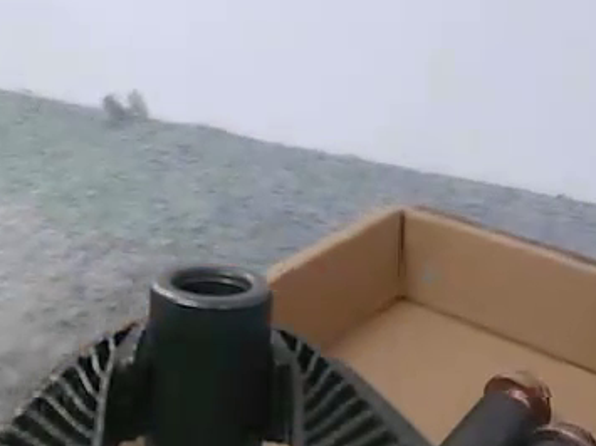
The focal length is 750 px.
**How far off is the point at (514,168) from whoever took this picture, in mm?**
443

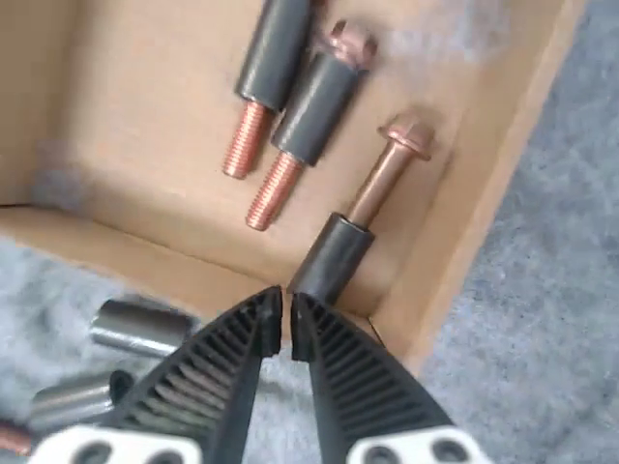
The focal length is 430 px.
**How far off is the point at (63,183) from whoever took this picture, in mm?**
171

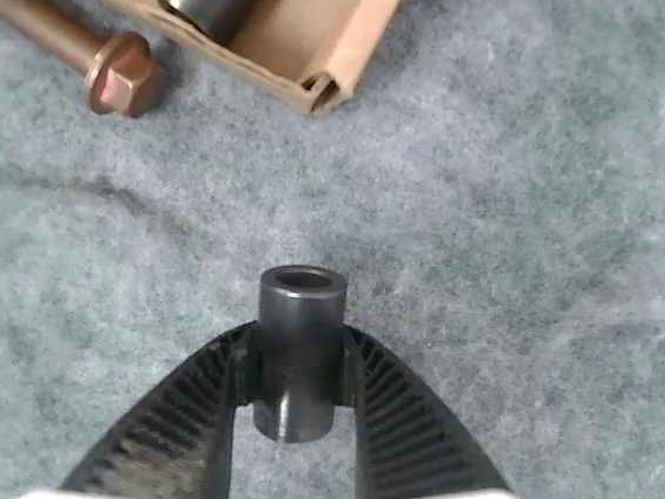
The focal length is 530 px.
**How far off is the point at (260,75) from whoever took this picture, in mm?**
111

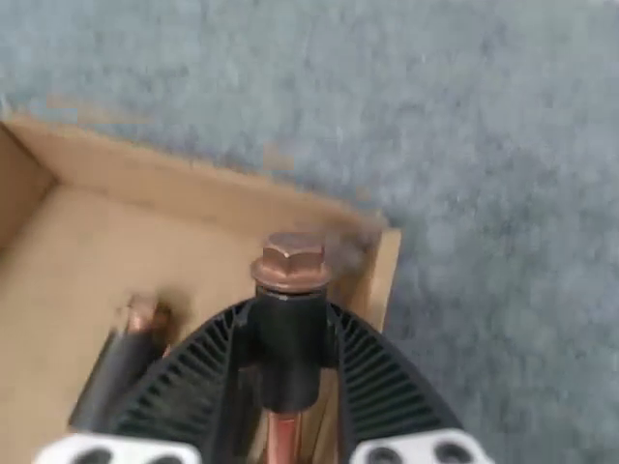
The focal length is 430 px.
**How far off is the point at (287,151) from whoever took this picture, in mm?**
211

